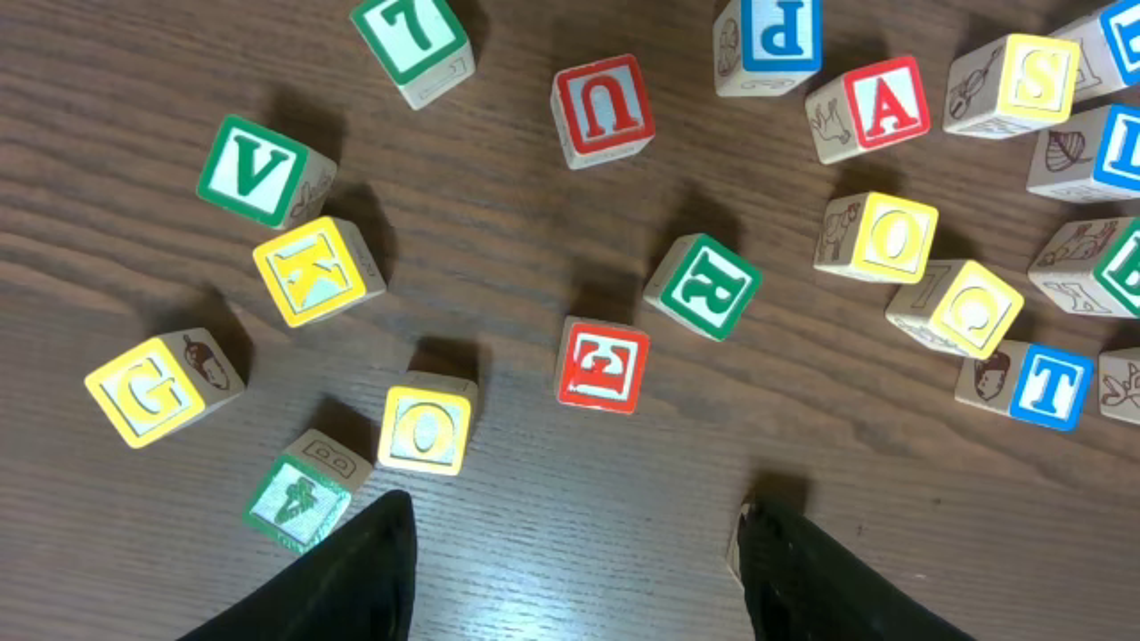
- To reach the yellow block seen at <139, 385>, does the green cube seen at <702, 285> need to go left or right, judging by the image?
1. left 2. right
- 1
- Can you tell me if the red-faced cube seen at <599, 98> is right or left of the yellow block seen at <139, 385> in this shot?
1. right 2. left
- 1
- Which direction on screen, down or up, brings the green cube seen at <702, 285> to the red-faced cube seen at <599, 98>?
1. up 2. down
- 1
